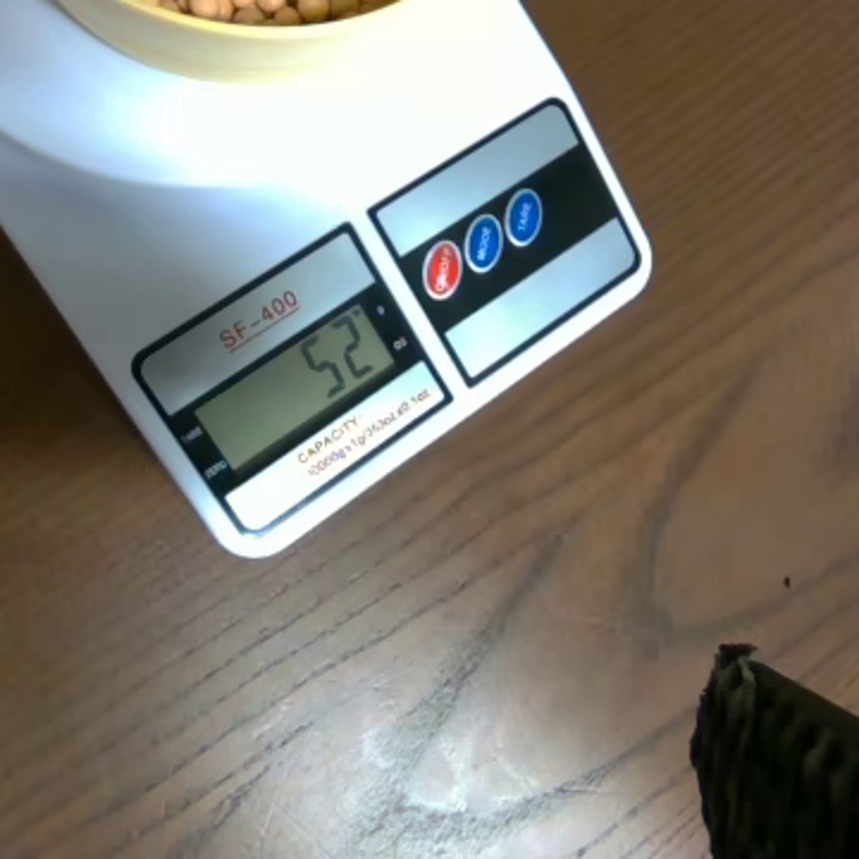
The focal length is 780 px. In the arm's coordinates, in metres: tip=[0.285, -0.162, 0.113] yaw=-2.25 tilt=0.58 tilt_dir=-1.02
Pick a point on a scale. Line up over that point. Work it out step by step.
Scale: at (328, 242)
Spot straight below the gripper: (245, 592)
Gap right in the image ≈ 0.016 m
Gap up in the image ≈ 0.090 m
Image right, in the arm's axes = (cos(yaw), sin(yaw)) = (cos(-2.25), sin(-2.25)) = (-0.628, -0.778)
Image up, in the arm's axes = (-sin(yaw), cos(yaw)) = (0.778, -0.628)
Move = gap right × image right + gap up × image up = 0.016 × (-0.628, -0.778) + 0.090 × (0.778, -0.628) = (0.060, -0.069) m
Goal = tip + move = (0.285, -0.162) + (0.060, -0.069) = (0.345, -0.231) m
Distance to move = √(0.060² + (-0.069)²) = 0.091 m
Already lined up (within 0.02 m)? 0.091 ≥ 0.02, so no
